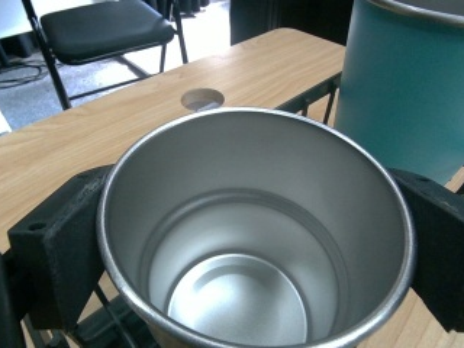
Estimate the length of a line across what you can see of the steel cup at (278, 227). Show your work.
Real size ≈ 7.2 cm
Edge pixels: (97, 227), (412, 227)
Apparent size = 412 - 97 = 315 px
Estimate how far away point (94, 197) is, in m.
0.08
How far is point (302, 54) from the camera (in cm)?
44.5
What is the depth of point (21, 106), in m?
1.45
